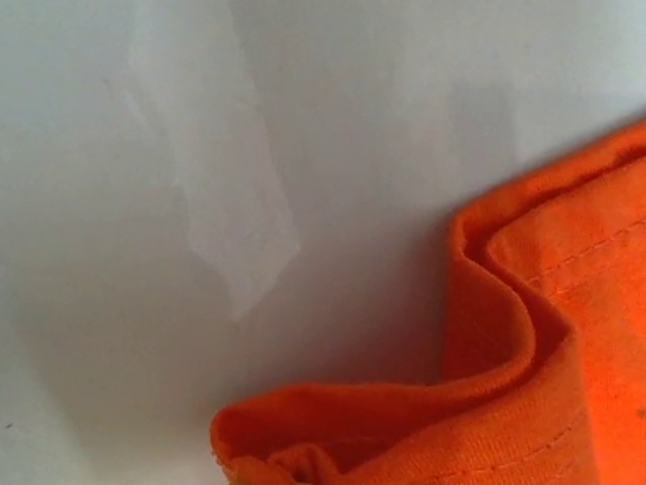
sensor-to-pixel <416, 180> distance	10.5 centimeters
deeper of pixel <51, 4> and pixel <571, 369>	pixel <571, 369>
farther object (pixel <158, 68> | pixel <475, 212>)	pixel <475, 212>
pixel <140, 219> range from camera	8.8 centimeters
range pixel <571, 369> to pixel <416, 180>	3.8 centimeters
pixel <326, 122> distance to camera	9.6 centimeters
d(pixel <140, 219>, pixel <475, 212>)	5.5 centimeters
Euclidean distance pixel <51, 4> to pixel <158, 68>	1.5 centimeters
